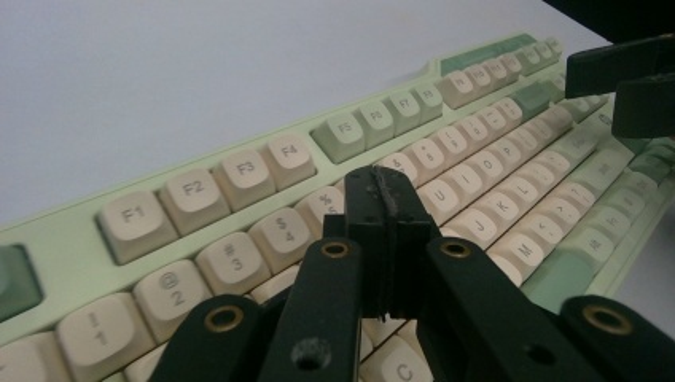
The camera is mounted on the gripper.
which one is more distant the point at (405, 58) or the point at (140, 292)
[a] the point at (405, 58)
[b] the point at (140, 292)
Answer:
[a]
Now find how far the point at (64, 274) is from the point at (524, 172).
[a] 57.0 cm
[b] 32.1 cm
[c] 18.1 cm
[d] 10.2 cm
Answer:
[c]
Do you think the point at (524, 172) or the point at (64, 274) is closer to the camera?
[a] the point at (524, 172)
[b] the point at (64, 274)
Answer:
[b]
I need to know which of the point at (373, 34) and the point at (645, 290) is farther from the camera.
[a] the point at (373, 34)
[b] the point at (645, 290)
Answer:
[a]
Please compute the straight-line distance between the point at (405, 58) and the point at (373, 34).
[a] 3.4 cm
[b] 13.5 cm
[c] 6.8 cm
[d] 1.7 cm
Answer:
[a]
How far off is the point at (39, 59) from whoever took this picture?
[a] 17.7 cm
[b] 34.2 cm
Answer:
[a]
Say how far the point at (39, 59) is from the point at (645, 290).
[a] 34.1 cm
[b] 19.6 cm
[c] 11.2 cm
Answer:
[a]
